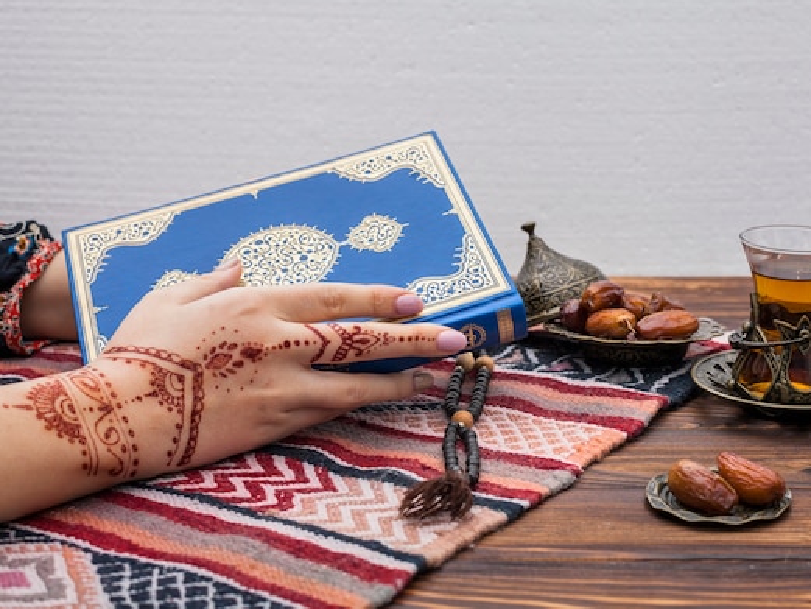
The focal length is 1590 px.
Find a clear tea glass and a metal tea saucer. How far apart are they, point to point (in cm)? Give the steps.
Clear tea glass: at (799, 316), depth ≈ 89.6 cm
Metal tea saucer: at (726, 390), depth ≈ 91.7 cm
Gap in the image plane ≈ 5.7 cm
Depth gap = 91.7 - 89.6 = 2.1 cm
Distance = √(gap in the image plane² + depth gap²) = √(5.7² + 2.1²) = 6.1 cm
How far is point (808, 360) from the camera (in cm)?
89.4
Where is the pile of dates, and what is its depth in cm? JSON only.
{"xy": [626, 313], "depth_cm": 97.9}
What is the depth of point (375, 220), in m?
0.967
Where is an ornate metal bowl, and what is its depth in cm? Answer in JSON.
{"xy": [634, 346], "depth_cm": 96.6}
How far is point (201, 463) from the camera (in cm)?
83.7
